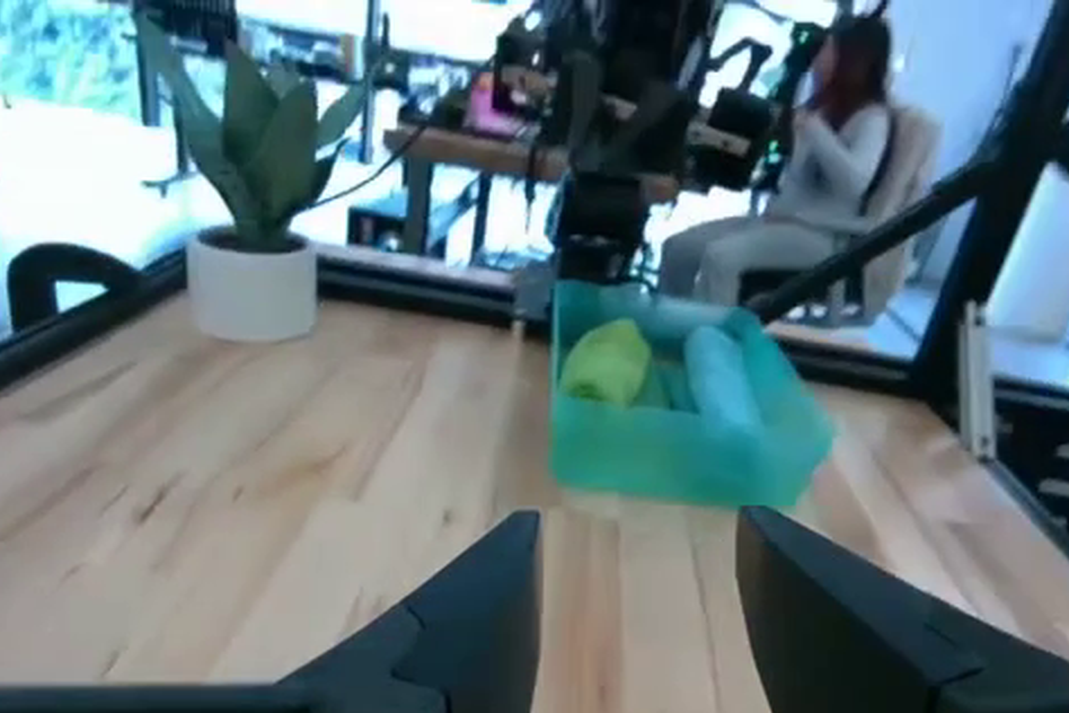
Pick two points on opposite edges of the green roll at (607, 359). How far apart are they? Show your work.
Real size ~ 6.2 cm
Endpoints: (571, 350), (646, 369)
Size in pixels = sqrt((646 - 571)**2 + (369 - 350)**2) = 77 px
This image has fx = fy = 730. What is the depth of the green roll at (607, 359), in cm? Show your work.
Distance from the camera = focal length * real size / size in pixels = 730 * 6.2 / 77 = 58.8 cm
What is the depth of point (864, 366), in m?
0.726
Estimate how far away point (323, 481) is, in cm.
43.1
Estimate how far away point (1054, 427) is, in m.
0.709
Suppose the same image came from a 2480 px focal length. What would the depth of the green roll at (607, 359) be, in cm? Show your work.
Distance from the camera = focal length * real size / size in pixels = 2480 * 6.2 / 77 = 199.7 cm
